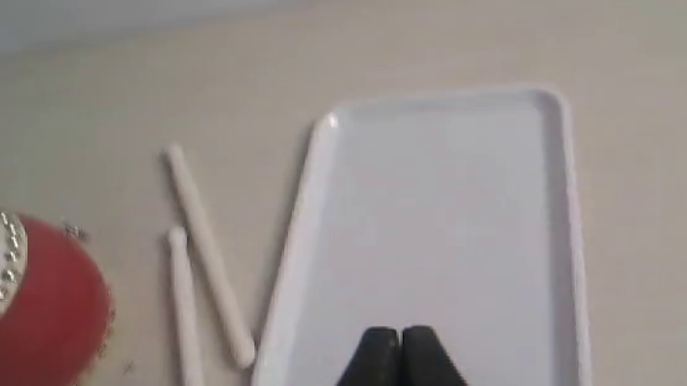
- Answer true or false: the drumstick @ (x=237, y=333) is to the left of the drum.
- False.
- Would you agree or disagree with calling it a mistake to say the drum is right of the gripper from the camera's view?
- Agree.
